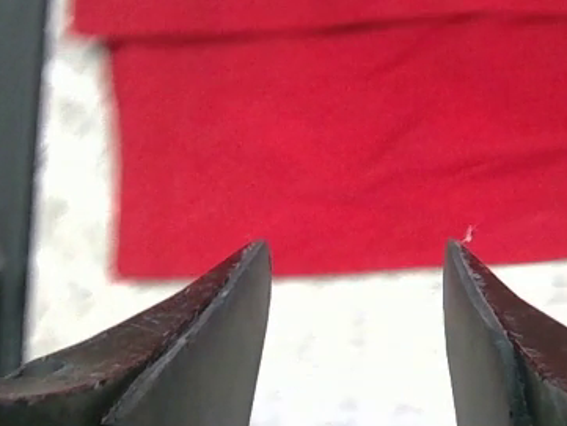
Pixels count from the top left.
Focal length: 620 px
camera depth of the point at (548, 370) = 7.1cm
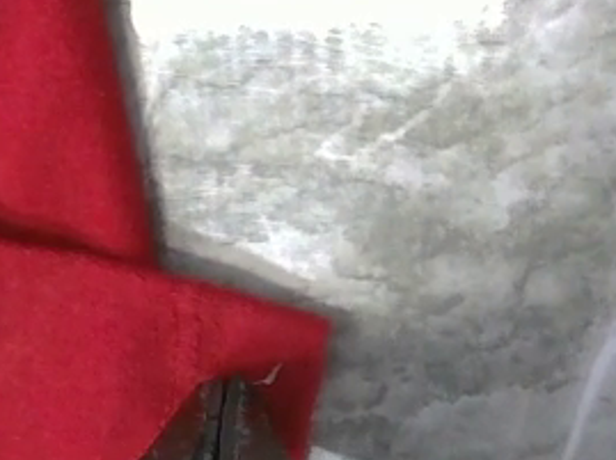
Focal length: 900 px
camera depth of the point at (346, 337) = 14.0cm
